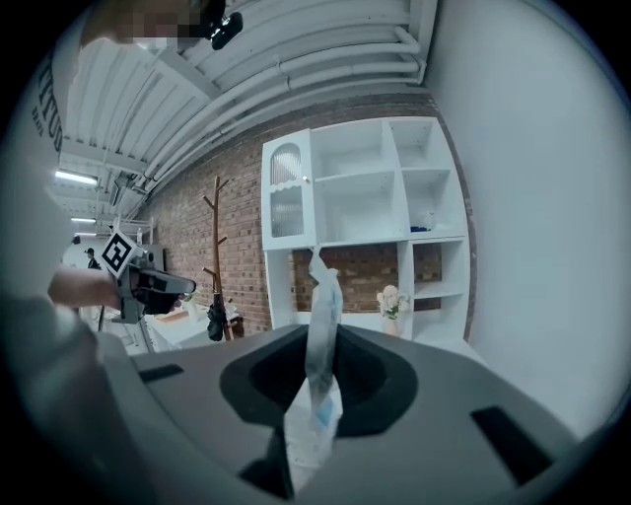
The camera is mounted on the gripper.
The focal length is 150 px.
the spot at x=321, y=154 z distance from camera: 88 centimeters
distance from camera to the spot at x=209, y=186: 133 centimeters
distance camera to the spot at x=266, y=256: 76 centimeters
